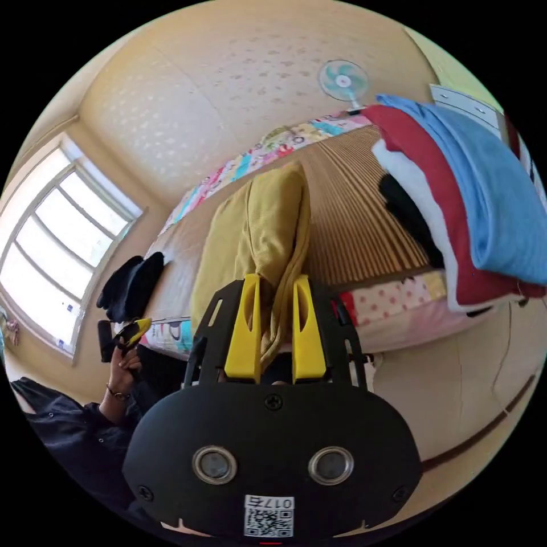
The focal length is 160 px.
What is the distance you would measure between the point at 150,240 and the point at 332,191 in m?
1.839

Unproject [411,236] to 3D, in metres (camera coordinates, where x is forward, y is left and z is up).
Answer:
(0.189, -0.212, 0.066)

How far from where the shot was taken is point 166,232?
1.019 meters

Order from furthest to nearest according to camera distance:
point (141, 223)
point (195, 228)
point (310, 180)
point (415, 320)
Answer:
point (141, 223)
point (195, 228)
point (310, 180)
point (415, 320)

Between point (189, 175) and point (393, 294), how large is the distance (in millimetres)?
1901

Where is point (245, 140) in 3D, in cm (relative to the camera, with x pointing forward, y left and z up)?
(106.7, 24.6, 120.7)

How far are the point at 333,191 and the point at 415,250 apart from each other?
0.233m

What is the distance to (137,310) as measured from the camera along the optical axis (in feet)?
1.673

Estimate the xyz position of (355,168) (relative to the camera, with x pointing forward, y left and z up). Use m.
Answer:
(0.336, -0.220, 0.299)

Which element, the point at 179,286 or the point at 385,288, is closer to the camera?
the point at 385,288

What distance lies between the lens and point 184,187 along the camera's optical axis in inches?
56.17

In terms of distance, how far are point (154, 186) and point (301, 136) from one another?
5.557 ft

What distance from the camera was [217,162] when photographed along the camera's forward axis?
1.233 meters

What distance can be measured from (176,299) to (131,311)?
1.006 ft

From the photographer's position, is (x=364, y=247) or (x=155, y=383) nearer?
(x=364, y=247)

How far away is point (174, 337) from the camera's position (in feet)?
1.164

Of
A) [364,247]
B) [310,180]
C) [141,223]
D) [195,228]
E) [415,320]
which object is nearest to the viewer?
[415,320]

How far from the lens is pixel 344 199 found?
297 mm

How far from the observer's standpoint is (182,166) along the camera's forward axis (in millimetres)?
1222

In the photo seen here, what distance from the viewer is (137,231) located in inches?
50.60

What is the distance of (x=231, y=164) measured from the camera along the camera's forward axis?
1.146m

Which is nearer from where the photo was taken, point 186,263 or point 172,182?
point 186,263

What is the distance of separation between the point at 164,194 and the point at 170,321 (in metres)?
1.855
